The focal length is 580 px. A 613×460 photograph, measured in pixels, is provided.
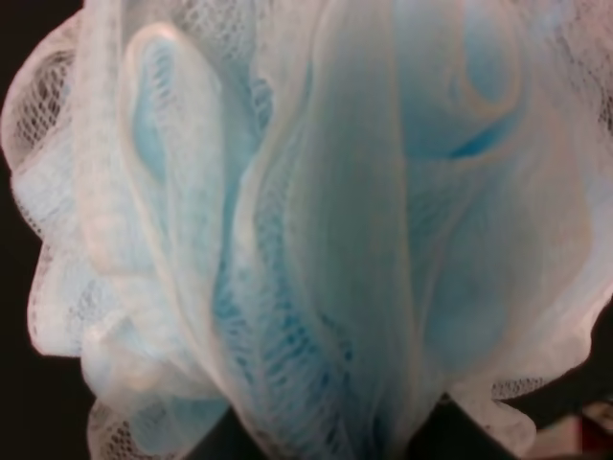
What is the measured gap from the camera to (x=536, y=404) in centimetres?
43.4

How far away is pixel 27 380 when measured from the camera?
1.023 feet

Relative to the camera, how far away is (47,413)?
12.55 inches

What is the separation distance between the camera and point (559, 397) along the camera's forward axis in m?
0.44

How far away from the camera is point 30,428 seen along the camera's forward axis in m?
0.32
